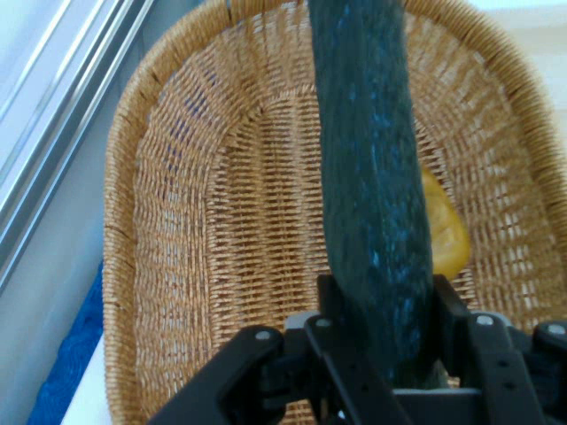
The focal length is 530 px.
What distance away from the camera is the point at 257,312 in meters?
0.347

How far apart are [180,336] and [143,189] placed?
95 mm

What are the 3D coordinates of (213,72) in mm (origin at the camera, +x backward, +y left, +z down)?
(-369, 49, -96)

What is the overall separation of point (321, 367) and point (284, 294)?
0.764 feet

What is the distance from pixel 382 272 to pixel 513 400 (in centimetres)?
5.8

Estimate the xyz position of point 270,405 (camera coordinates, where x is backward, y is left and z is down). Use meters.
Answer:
(-0.133, 0.003, 0.048)

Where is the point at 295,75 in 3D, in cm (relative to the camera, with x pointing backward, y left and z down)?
(-39.3, -0.8, -10.0)

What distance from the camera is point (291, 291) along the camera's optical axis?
1.155 feet

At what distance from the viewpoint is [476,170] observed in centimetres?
36.6

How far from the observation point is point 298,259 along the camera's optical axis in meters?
0.358

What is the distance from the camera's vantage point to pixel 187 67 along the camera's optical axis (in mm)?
356

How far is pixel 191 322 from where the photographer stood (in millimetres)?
337

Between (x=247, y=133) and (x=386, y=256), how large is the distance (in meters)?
0.251

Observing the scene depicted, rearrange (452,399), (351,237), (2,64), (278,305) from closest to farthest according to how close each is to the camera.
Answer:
(452,399), (351,237), (278,305), (2,64)

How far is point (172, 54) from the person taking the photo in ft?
1.132

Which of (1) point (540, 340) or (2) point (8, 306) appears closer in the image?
(1) point (540, 340)

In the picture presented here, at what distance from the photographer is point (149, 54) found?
33.8cm

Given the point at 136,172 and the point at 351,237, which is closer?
the point at 351,237

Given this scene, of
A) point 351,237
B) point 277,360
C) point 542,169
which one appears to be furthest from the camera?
point 542,169

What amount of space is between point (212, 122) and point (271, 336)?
266 mm

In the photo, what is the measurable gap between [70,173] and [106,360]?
0.261 m

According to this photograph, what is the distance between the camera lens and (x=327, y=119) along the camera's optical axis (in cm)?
16.5

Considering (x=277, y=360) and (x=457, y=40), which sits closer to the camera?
(x=277, y=360)
